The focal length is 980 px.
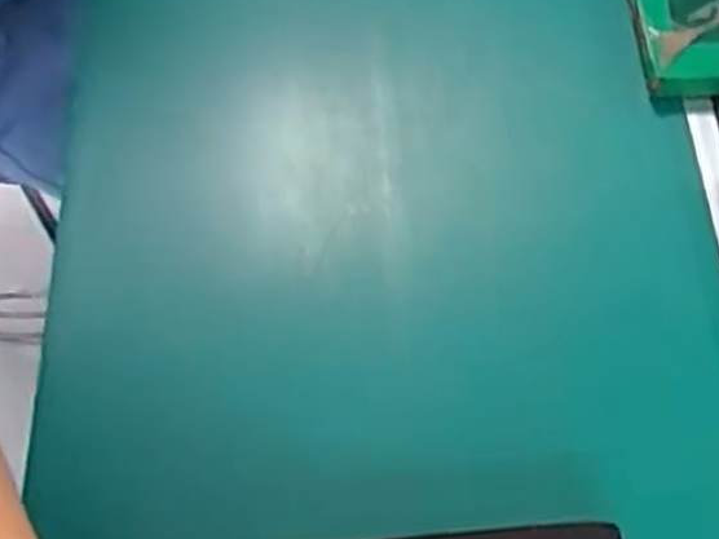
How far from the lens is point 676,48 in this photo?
466mm

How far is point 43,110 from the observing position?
2.307 feet

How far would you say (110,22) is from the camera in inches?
32.80

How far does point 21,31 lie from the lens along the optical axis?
0.669m
